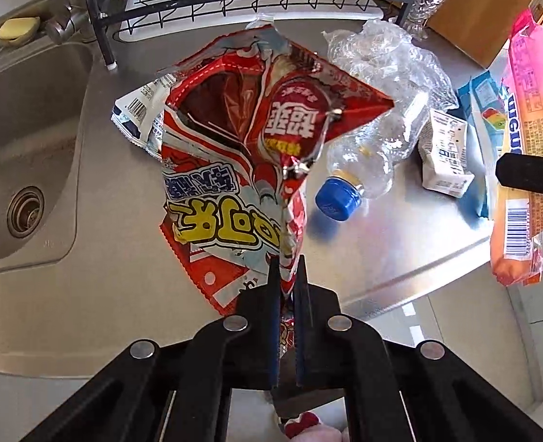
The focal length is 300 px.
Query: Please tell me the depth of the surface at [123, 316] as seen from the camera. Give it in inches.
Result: It's roughly 7.7 inches from the lens.
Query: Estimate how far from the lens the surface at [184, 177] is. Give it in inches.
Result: It's 4.9 inches away.
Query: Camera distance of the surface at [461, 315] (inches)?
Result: About 38.4 inches from the camera.
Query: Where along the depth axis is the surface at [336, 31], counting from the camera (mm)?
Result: The depth is 305 millimetres.
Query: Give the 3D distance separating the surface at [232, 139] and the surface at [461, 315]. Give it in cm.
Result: Looks like 123.3 centimetres.
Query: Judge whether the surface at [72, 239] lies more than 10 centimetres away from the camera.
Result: yes
